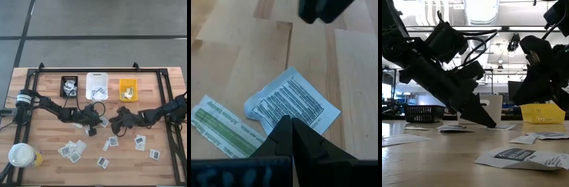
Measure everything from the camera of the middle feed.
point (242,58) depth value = 0.14 m
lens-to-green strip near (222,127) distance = 0.11 m
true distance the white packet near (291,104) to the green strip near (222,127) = 0.05 m
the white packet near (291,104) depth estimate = 0.12 m
